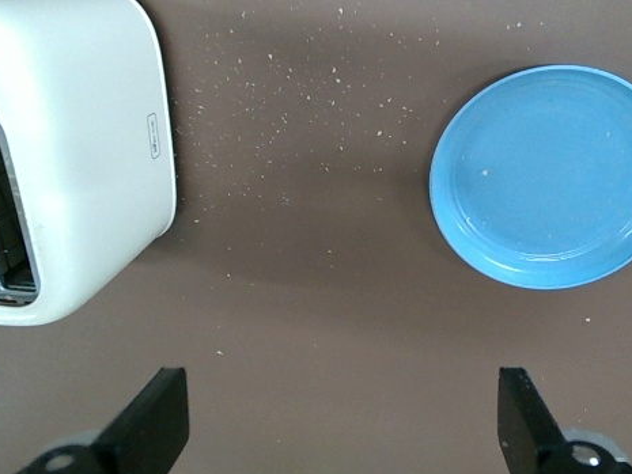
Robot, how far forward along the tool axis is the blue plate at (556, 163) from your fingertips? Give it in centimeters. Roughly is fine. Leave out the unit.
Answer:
28
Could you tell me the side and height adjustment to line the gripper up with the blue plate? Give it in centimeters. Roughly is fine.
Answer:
right 16, up 5
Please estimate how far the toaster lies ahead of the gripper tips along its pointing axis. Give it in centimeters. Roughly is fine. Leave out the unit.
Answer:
16
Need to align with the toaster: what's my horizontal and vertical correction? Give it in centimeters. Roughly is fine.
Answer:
left 19, up 6
